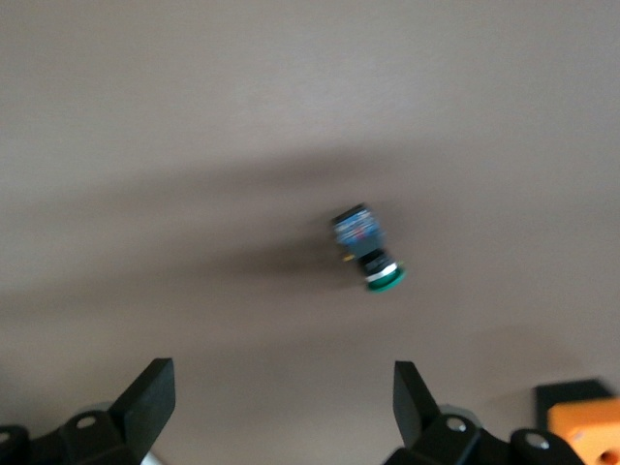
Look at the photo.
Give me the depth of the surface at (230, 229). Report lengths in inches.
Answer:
14.4 in
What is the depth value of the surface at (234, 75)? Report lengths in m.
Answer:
0.329 m
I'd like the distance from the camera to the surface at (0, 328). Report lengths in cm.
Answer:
40.0 cm
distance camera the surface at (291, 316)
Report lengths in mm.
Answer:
390 mm
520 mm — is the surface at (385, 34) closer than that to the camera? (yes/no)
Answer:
yes
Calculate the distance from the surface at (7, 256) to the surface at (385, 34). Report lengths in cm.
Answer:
42.4 cm
